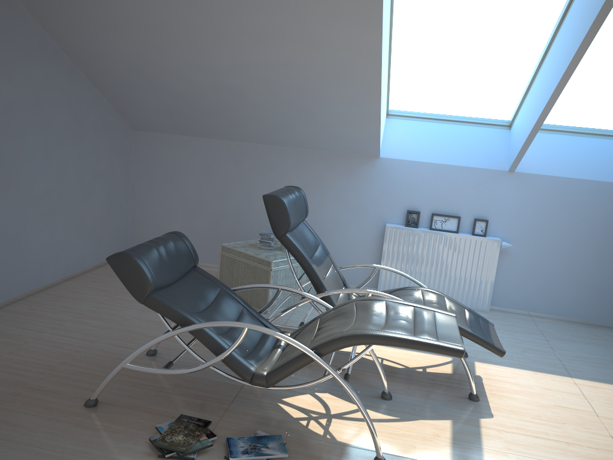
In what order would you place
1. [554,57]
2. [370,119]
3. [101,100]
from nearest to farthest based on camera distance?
1. [554,57]
2. [370,119]
3. [101,100]

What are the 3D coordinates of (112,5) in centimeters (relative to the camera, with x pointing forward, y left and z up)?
(406, 148, 171)

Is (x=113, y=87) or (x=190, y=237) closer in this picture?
(x=113, y=87)

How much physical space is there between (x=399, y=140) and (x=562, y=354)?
265cm

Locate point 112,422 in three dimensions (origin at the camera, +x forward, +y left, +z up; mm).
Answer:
(3001, 1095, -1088)

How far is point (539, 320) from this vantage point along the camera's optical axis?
558cm

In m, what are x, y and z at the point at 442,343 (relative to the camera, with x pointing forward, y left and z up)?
(2.78, -0.71, -0.59)

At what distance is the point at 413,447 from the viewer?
3.06m

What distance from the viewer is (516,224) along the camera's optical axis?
18.3 ft

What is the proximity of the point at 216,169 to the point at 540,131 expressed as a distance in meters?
3.56

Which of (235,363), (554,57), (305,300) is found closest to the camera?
(235,363)

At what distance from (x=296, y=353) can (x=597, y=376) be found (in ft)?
9.21

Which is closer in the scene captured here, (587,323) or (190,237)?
(587,323)

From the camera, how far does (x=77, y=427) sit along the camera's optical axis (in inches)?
115

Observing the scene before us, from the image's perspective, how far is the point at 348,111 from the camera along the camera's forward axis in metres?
4.93

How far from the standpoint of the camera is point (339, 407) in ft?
11.2

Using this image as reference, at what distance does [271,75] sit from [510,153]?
8.67 feet

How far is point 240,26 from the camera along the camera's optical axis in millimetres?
4017

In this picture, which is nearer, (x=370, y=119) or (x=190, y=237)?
(x=370, y=119)

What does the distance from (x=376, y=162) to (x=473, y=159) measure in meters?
1.01

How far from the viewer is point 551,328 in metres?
5.35

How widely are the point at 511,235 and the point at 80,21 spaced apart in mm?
4556

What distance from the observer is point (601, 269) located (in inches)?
216
